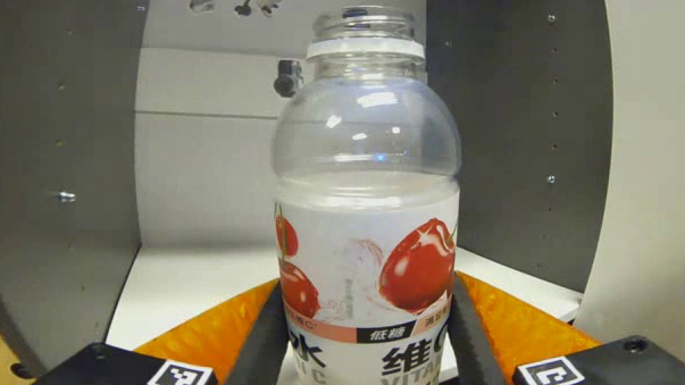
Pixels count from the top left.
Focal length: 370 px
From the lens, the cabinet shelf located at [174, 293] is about 27.8 centimeters away.
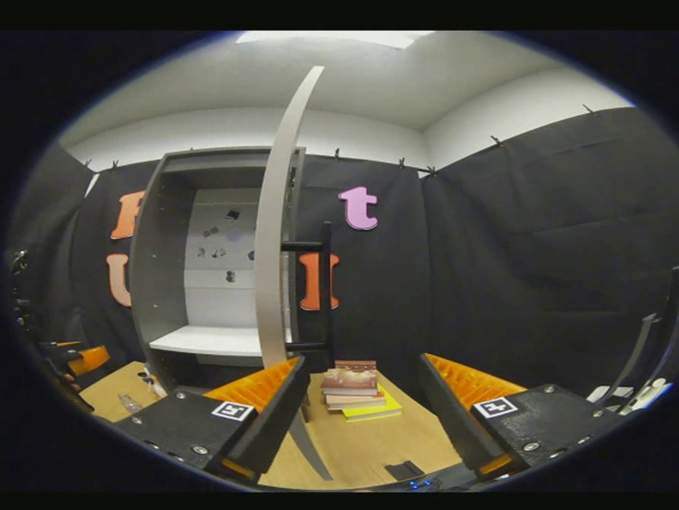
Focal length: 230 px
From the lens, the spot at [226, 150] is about 51.5 centimeters away.
